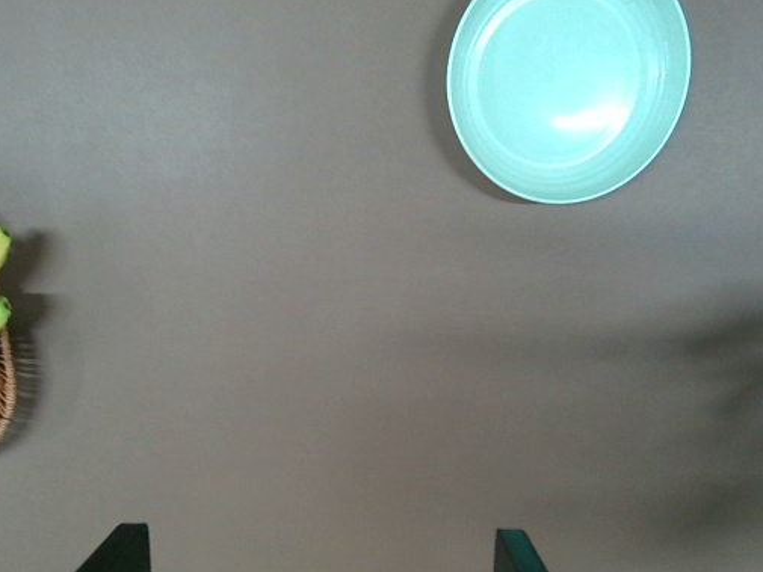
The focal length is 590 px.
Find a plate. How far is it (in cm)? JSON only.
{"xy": [568, 76], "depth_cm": 48.8}
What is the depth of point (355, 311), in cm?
54.3
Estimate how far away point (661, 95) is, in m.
0.484
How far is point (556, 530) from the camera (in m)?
0.614
